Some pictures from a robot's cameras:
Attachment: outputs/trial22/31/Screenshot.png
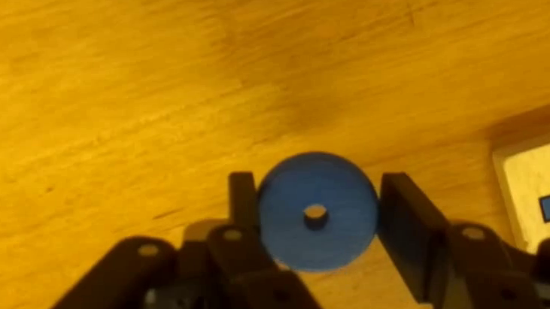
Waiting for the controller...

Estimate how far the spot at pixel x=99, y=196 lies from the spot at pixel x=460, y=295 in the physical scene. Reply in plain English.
The 3D distance between the spot at pixel x=460, y=295 and the spot at pixel x=99, y=196 comes to 0.150 m.

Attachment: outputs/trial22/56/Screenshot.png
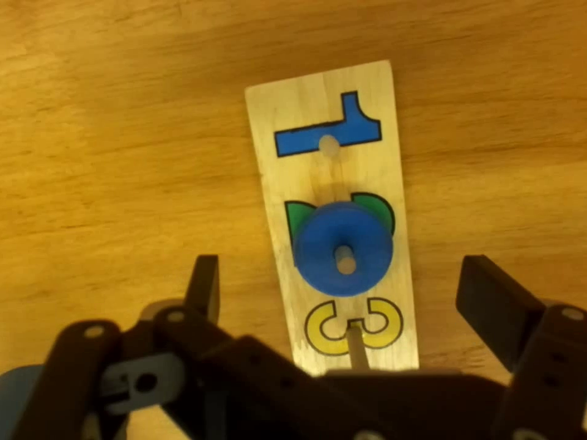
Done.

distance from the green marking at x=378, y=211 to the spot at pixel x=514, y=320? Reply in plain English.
In the real scene, the green marking at x=378, y=211 and the spot at pixel x=514, y=320 are separated by 0.066 m, point to point.

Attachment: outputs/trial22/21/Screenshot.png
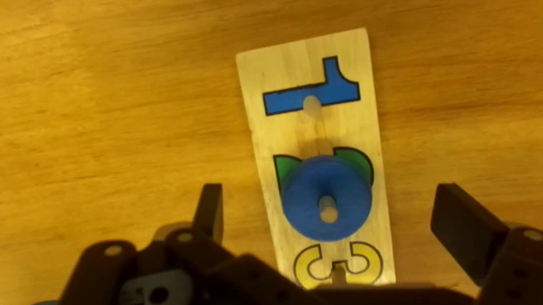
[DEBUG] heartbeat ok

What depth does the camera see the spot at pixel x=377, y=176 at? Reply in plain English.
The spot at pixel x=377, y=176 is at a depth of 0.180 m.

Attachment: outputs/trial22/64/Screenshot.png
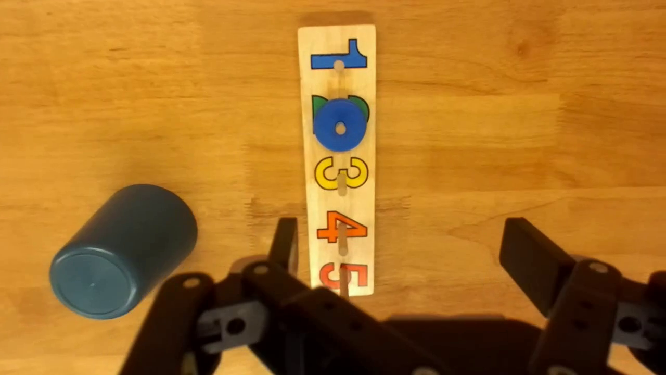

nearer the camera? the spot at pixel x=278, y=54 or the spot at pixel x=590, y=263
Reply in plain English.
For the spot at pixel x=278, y=54 versus the spot at pixel x=590, y=263, closer to the camera is the spot at pixel x=590, y=263.

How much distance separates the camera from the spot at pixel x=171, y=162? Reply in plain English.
The camera sees the spot at pixel x=171, y=162 at a depth of 0.301 m.

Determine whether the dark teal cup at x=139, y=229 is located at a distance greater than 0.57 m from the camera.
nope

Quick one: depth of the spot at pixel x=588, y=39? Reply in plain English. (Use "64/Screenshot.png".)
The distance from the camera to the spot at pixel x=588, y=39 is 0.275 m.

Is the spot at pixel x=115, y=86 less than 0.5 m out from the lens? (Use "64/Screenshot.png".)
yep

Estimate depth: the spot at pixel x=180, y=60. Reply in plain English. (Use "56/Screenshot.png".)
The photo places the spot at pixel x=180, y=60 at a depth of 0.173 m.

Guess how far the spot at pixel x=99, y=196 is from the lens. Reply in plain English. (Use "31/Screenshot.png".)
The camera is separated from the spot at pixel x=99, y=196 by 0.217 m.

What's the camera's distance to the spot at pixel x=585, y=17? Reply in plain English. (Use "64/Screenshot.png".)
The camera's distance to the spot at pixel x=585, y=17 comes out to 0.271 m.

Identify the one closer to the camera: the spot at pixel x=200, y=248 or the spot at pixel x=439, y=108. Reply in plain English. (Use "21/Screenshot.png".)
Looking at the spot at pixel x=200, y=248 and the spot at pixel x=439, y=108, the camera sits closer to the spot at pixel x=200, y=248.

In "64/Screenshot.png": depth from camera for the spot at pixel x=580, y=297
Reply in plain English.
The photo places the spot at pixel x=580, y=297 at a depth of 0.095 m.

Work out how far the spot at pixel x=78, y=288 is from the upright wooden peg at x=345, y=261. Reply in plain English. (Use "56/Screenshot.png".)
The vector from the spot at pixel x=78, y=288 to the upright wooden peg at x=345, y=261 has a length of 0.125 m.

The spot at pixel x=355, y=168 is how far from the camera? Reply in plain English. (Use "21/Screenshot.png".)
From the look of it, the spot at pixel x=355, y=168 is 0.173 m from the camera.

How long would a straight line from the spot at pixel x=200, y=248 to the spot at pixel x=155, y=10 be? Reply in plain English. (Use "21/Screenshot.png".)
distance from the spot at pixel x=200, y=248 to the spot at pixel x=155, y=10 is roughly 0.112 m

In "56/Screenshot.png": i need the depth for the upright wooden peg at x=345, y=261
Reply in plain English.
In camera coordinates, the upright wooden peg at x=345, y=261 has a depth of 0.171 m.

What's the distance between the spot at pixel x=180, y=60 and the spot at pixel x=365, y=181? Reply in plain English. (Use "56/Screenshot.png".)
The distance of the spot at pixel x=180, y=60 from the spot at pixel x=365, y=181 is about 0.087 m.

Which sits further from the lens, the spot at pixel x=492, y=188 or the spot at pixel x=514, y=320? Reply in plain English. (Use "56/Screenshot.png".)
In terms of distance to the camera, between the spot at pixel x=514, y=320 and the spot at pixel x=492, y=188 the larger belongs to the spot at pixel x=492, y=188.

